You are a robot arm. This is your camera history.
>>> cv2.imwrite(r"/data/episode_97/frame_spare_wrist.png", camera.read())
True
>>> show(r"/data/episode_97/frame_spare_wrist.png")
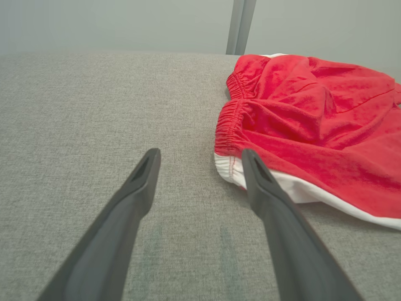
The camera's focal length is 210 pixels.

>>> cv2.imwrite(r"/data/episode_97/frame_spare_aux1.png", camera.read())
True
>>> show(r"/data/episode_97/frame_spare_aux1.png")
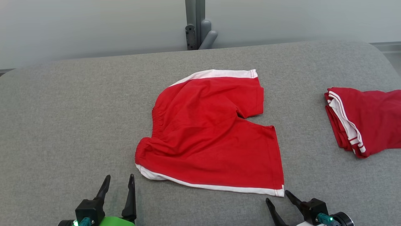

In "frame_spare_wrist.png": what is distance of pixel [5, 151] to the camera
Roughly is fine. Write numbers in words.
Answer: Sixteen centimetres.
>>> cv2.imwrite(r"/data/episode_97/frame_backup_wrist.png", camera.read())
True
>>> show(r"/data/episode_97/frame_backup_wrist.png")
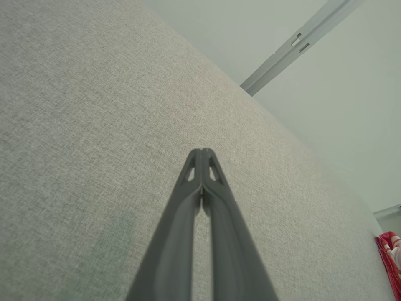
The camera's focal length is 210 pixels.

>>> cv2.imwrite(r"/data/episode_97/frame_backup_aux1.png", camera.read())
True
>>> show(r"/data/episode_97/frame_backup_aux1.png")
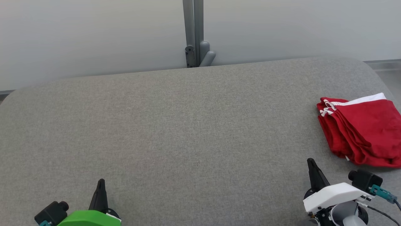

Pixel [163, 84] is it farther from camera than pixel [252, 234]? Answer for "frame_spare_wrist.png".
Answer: Yes.
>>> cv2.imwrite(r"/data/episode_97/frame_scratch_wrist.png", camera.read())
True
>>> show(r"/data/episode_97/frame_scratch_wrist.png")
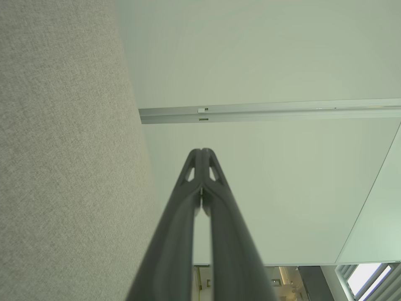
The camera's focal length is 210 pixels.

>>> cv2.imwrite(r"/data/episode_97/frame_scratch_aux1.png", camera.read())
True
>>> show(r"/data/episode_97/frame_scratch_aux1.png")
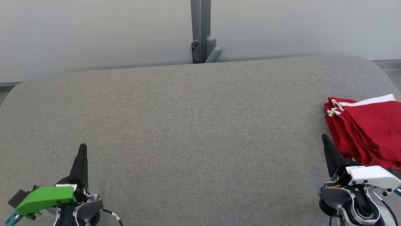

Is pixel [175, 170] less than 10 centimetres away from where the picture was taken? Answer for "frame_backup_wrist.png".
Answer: No.
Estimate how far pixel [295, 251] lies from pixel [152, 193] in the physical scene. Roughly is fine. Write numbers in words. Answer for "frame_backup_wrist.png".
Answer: Eighteen centimetres.
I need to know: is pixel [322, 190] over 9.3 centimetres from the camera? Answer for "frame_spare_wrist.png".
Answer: Yes.
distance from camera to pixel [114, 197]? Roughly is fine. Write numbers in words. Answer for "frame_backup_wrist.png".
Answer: Thirteen centimetres.
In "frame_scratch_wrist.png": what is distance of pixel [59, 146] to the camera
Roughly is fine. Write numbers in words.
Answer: Seventeen centimetres.
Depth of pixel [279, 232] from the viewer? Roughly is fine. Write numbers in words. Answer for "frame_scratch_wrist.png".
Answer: Ninety-seven centimetres.
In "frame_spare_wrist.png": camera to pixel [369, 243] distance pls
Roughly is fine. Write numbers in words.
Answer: Fifteen centimetres.
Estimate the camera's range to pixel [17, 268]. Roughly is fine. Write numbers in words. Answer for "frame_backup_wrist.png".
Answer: Nine centimetres.
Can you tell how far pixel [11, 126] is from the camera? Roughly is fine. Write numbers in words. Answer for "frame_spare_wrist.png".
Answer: Eighteen centimetres.
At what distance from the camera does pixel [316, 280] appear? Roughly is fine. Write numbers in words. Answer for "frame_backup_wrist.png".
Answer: Twenty-three centimetres.
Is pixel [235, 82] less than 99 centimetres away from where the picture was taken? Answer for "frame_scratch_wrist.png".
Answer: Yes.
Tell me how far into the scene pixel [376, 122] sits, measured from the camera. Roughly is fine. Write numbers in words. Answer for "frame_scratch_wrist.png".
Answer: Sixty-four centimetres.
